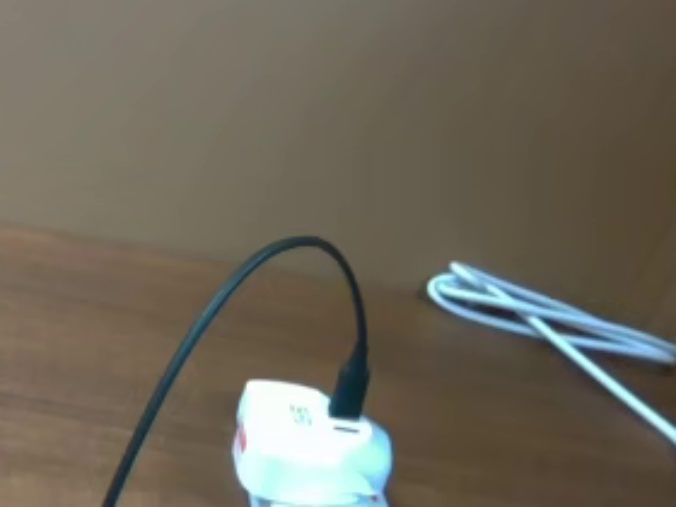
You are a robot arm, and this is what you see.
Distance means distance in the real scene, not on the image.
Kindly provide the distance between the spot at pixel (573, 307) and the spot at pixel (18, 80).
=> As the crow flies, the spot at pixel (573, 307) to the spot at pixel (18, 80) is 0.502 m.
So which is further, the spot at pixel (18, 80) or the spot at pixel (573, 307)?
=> Given the spot at pixel (18, 80) and the spot at pixel (573, 307), the farther one from the lens is the spot at pixel (573, 307).
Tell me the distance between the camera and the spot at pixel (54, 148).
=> The z-distance from the camera to the spot at pixel (54, 148) is 0.569 m.
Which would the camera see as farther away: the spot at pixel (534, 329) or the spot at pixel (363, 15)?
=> As for the spot at pixel (534, 329) and the spot at pixel (363, 15), the farther away is the spot at pixel (534, 329).
